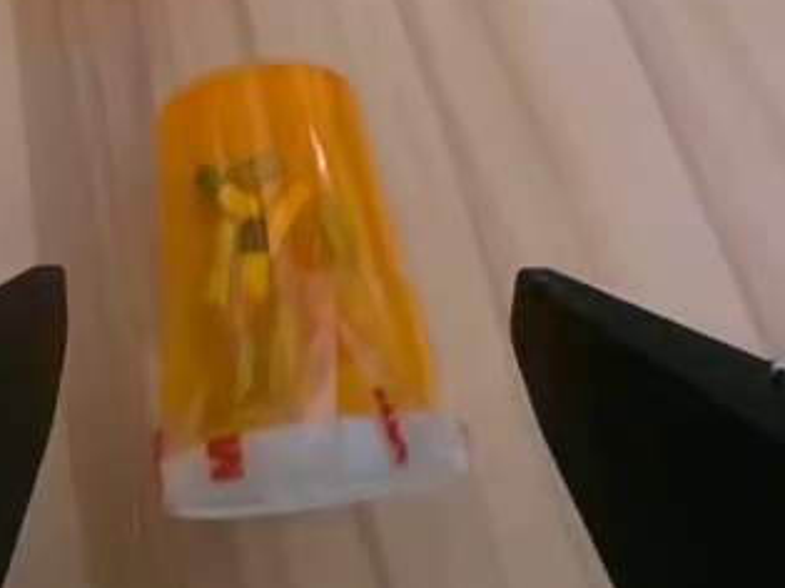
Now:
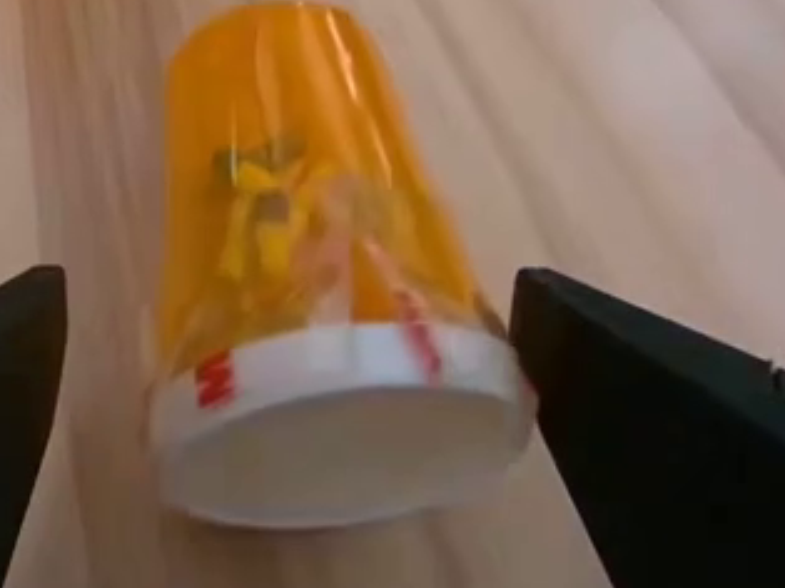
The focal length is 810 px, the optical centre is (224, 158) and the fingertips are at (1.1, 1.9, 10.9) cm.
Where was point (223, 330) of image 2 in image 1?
[229, 405]
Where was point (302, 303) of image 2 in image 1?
[297, 394]
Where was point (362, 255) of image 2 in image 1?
[346, 351]
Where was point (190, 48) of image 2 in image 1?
[186, 93]
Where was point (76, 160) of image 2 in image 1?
[69, 157]
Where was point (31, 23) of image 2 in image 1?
[24, 6]
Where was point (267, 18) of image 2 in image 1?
[264, 75]
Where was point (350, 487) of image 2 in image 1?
[325, 497]
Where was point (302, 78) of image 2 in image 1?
[293, 130]
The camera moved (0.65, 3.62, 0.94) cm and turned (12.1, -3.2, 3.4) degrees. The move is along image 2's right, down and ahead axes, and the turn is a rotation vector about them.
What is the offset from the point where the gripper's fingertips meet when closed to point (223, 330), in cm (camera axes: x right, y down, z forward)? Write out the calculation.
Same point in image 1: (229, 405)
Lens distortion: small
Corrected for the turn = (229, 405) rotated by (-12.1, 3.2, -3.4) degrees = (299, 607)
Shift in y = 607 - 330 = 277 px
Pixels from centre = 607 - 158 = 449 px
Depth = (focal length × move down - pixels from centre × move ahead) / shift = (810 × 3.62 - 449 × 0.94) / 277 = (2932.2 - 422.06) / 277 = 2510.14 / 277 = 9.1 cm
Right of the camera = (x - centre x) × depth / focal length = (223 - 224) × 9.1 / 810 = 0.0 cm
Down from the camera = (y - centre y) × depth / focal length = (330 - 158) × 9.1 / 810 = 1.9 cm
Offset = (right, down, depth) - fingertips = (0.0, 1.9, 9.1) - (1.1, 1.9, 10.9) = (-1.1, 0.0, -1.8) cm
Between the fingers? yes
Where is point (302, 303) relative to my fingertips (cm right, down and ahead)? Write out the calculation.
Same point in image 1: (297, 394)
Lens distortion: small
Corrected for the turn = (297, 394) rotated by (-12.1, 3.2, -3.4) degrees = (372, 591)
Shift in y = 591 - 303 = 288 px
Pixels from centre = 591 - 158 = 433 px
Depth = (focal length × move down - pixels from centre × move ahead) / shift = (810 × 3.62 - 433 × 0.94) / 288 = (2932.2 - 407.02) / 288 = 2525.18 / 288 = 8.8 cm
Right of the camera = (x - centre x) × depth / focal length = (302 - 224) × 8.8 / 810 = 0.8 cm
Down from the camera = (y - centre y) × depth / focal length = (303 - 158) × 8.8 / 810 = 1.6 cm
Offset = (right, down, depth) - fingertips = (0.8, 1.6, 8.8) - (1.1, 1.9, 10.9) = (-0.3, -0.3, -2.1) cm
Between the fingers? maybe
